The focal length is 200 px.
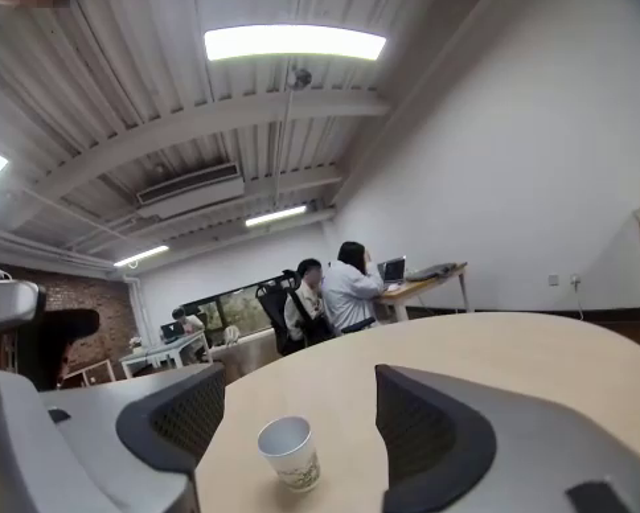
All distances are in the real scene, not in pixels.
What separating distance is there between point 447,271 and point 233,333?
466.2 cm

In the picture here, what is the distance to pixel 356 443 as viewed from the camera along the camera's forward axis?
252 millimetres

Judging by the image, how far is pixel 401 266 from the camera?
1627 mm

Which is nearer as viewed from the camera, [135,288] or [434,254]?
[434,254]

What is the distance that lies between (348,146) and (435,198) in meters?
1.856

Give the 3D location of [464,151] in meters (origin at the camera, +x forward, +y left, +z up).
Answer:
(1.661, -1.445, 1.049)

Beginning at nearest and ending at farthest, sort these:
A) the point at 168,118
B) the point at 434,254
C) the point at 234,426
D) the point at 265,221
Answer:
1. the point at 234,426
2. the point at 168,118
3. the point at 434,254
4. the point at 265,221

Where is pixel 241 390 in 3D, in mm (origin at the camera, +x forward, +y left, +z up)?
(544, 252, -439)

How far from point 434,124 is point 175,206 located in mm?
3468

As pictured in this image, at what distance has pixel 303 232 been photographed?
16.670ft

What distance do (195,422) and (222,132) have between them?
108.21 inches

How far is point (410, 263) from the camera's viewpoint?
9.635ft

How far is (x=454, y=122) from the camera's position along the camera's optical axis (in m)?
1.626

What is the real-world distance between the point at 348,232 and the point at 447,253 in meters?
2.420

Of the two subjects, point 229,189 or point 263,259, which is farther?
point 263,259

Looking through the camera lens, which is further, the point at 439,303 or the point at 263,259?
the point at 263,259

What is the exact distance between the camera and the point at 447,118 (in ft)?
5.487

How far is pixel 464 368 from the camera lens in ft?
1.137

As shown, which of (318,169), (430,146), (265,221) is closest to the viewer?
(430,146)

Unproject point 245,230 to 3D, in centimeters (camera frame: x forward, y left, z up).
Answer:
(442.7, 172.4, 61.1)

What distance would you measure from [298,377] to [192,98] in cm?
242.9

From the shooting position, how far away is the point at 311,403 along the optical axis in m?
0.404

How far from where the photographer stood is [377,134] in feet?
8.459
